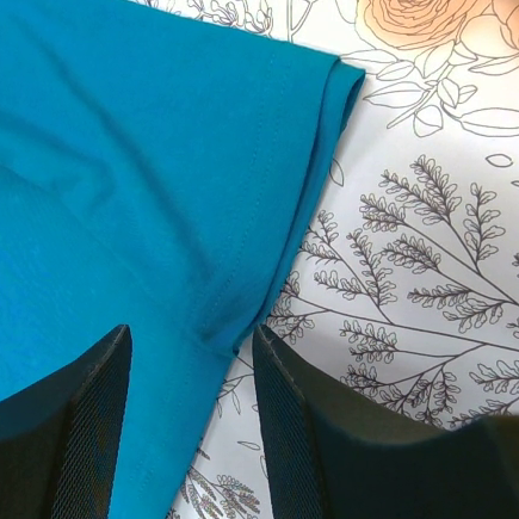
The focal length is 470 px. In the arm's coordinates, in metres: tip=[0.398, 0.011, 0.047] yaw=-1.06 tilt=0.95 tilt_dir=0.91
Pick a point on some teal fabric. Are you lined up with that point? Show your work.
Teal fabric: pixel (55, 162)
Going straight down, the gripper lands at: (223, 326)
Gap right in the image ≈ -0.082 m
Gap up in the image ≈ 0.067 m
Image right, in the arm's axes = (cos(yaw), sin(yaw)) = (cos(-1.06), sin(-1.06)) = (0.489, -0.872)
Image up, in the arm's axes = (-sin(yaw), cos(yaw)) = (0.872, 0.489)
Move = gap right × image right + gap up × image up = -0.082 × (0.489, -0.872) + 0.067 × (0.872, 0.489) = (0.018, 0.104) m
New position = tip + move = (0.398, 0.011) + (0.018, 0.104) = (0.416, 0.115) m
Length of the move = √(0.018² + 0.104²) = 0.106 m
Lined up (within 0.02 m)? 0.106 ≥ 0.02, so no
